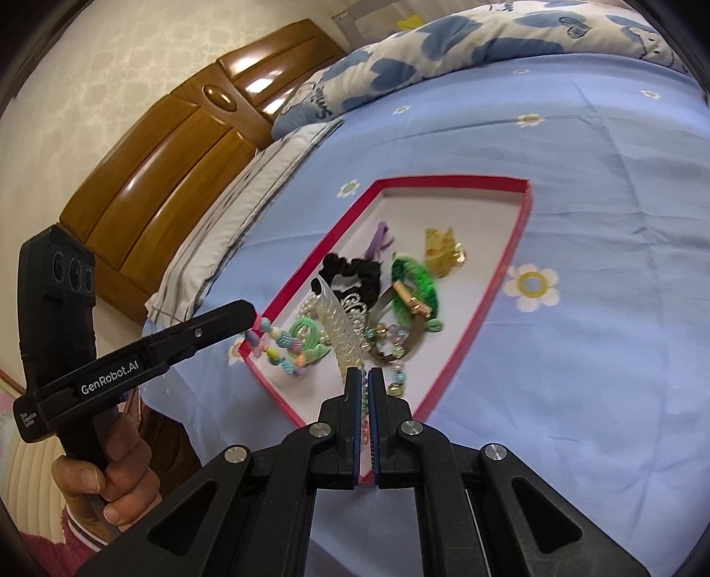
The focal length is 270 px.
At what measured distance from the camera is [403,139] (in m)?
0.43

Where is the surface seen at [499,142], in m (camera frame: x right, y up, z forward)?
(0.189, 0.220, 0.288)

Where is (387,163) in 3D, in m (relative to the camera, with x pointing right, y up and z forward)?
(0.044, 0.233, 0.407)

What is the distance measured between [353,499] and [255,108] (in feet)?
4.28

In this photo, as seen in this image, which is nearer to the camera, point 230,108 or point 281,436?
point 281,436

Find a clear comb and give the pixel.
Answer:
[339,323]

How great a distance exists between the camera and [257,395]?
26.2cm

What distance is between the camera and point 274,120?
956mm

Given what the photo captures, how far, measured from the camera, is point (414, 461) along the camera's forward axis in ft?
0.22

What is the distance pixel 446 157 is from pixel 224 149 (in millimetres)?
919

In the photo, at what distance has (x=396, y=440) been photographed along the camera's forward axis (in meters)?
0.07

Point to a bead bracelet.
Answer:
[278, 350]

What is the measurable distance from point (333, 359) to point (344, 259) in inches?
4.05

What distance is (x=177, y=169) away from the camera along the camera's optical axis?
738 mm

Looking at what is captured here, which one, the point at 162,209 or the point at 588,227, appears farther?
the point at 162,209

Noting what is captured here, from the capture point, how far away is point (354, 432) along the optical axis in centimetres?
8.0

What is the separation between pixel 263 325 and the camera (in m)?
0.17

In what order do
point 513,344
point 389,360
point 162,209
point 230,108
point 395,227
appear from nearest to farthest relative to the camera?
1. point 513,344
2. point 389,360
3. point 395,227
4. point 162,209
5. point 230,108

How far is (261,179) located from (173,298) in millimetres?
371

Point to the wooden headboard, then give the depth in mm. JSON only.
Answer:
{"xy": [177, 147], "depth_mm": 716}
